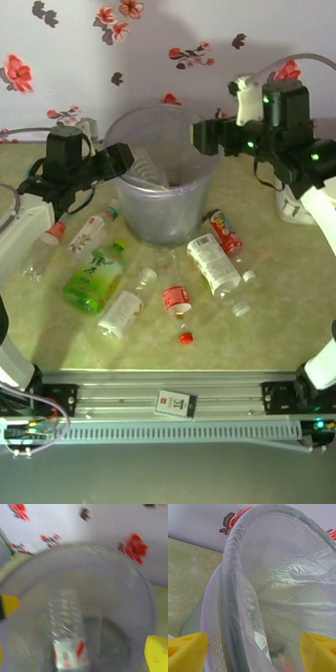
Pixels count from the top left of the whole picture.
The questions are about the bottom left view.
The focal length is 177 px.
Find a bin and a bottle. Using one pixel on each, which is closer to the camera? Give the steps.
Bin: pixel (136, 599), depth ≈ 28.6 cm
Bottle: pixel (65, 636), depth ≈ 35.0 cm
Comparison: 28.6 < 35.0
Answer: bin
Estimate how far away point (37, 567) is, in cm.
34.6
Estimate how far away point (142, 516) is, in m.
0.42
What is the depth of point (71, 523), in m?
0.55
